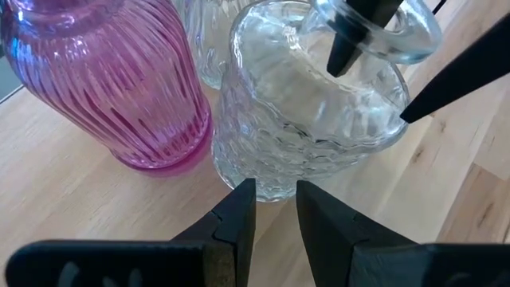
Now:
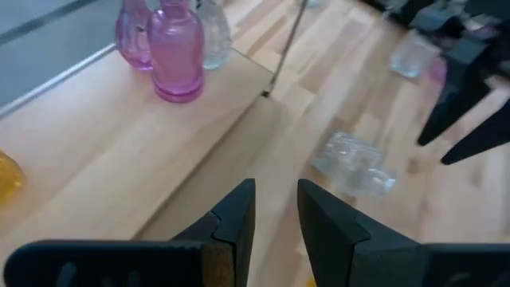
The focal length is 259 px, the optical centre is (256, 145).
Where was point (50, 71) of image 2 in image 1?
hidden
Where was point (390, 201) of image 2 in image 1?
out of view
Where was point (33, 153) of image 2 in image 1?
out of view
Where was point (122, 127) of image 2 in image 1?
hidden
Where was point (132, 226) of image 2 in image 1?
out of view
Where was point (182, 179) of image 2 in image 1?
out of view
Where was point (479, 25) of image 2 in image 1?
out of view
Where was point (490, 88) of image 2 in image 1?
out of view
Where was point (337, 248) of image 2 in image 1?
on the gripper
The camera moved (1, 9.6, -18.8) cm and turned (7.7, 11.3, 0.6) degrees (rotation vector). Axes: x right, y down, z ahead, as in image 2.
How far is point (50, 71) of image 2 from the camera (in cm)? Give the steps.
Match in image 1: hidden, so can't triangulate
Depth by eye: about 135.5 cm
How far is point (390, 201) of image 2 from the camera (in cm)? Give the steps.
Match in image 1: out of view, so can't triangulate
Depth by eye: about 37.5 cm
